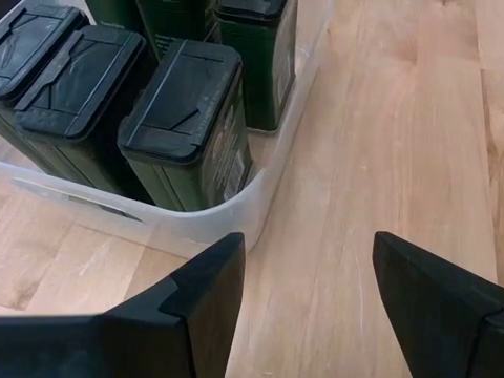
- Please estimate how far the lid @ (165, 129) lies ahead of the gripper tips along its pointing axis. In inches, please.
- 0.8 in ahead.
- In the wrist camera image, what side-to-side and up-down translation aligns the tool tip with the lid @ (165, 129)? In inches, please.
- 1.9 in to the left and 1.4 in up should do it.
